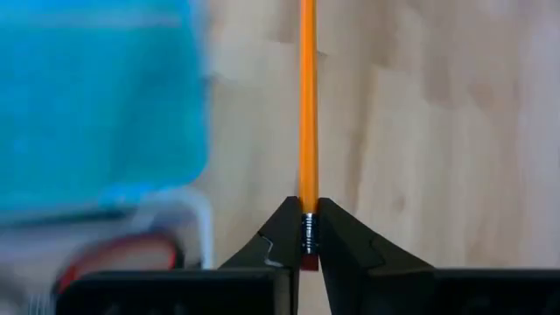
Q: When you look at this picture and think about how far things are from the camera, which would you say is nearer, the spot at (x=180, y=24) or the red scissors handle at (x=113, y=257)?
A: The red scissors handle at (x=113, y=257).
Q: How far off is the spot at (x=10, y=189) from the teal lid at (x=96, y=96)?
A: About 0.080 metres.
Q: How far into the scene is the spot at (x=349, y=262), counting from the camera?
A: About 0.062 metres.
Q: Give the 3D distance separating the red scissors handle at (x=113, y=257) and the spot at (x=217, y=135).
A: About 0.104 metres.
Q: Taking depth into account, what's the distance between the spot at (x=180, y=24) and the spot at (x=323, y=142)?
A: About 0.145 metres.
